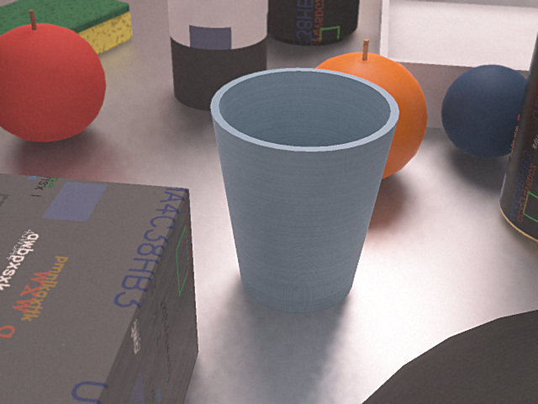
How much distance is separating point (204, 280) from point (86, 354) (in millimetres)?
139

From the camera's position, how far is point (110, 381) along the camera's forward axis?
0.161 meters

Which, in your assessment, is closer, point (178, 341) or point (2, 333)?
point (2, 333)

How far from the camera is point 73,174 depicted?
375mm

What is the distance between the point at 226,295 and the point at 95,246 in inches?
4.09

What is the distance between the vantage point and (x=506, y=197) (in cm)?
33.7

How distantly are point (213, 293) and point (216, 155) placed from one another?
0.116 meters

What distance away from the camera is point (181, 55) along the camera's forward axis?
42.8 centimetres

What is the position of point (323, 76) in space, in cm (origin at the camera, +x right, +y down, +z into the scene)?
(2.2, -5.1, 28.9)

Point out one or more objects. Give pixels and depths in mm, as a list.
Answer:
- ball [483,110]: 363 mm

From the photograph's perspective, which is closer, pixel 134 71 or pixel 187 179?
pixel 187 179

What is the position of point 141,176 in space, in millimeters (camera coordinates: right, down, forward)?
(-67, -13, 374)

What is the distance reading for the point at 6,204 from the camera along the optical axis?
0.717ft

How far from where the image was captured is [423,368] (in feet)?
0.799

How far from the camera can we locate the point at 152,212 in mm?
216

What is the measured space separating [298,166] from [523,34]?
0.379 metres

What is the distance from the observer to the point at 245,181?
0.253m
